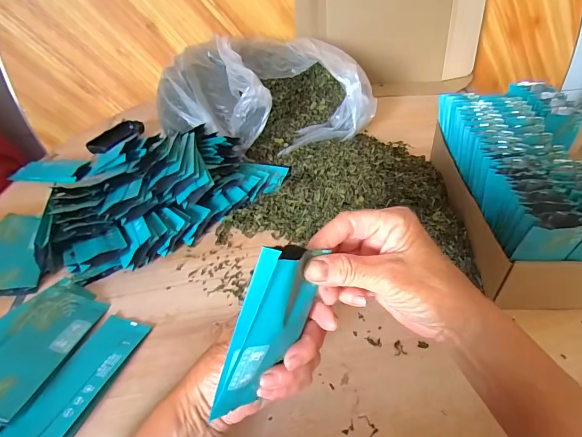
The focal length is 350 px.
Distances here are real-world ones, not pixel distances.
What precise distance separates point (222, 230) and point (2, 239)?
27.9cm

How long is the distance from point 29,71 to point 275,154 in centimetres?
65.0

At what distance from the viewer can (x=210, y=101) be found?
67.0cm

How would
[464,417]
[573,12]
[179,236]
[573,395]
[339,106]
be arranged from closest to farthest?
[573,395]
[464,417]
[179,236]
[339,106]
[573,12]

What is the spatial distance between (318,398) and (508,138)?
1.236ft

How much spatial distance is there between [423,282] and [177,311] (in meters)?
0.311

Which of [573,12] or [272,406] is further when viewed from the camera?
[573,12]

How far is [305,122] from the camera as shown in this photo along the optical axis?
695 mm

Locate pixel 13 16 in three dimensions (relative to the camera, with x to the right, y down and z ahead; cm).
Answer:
(-56.3, -41.6, 78.3)

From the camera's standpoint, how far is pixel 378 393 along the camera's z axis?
0.328m

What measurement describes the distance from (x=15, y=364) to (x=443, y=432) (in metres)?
0.398

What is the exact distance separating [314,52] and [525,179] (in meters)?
0.492

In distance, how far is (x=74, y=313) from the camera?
40.8cm

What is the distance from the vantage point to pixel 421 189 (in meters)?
0.451

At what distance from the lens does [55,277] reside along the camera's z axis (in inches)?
18.39

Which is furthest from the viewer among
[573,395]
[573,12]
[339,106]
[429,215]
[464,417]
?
[573,12]

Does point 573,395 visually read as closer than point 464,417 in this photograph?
Yes

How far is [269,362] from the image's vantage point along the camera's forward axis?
251 millimetres

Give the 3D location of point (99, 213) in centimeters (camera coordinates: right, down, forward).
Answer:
(-24.2, -0.7, 47.4)

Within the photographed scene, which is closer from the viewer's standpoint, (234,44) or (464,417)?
(464,417)

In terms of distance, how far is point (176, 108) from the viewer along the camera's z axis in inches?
26.10

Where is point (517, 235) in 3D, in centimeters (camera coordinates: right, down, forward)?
(22.3, 1.7, 31.7)

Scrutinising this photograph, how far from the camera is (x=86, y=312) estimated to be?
415mm
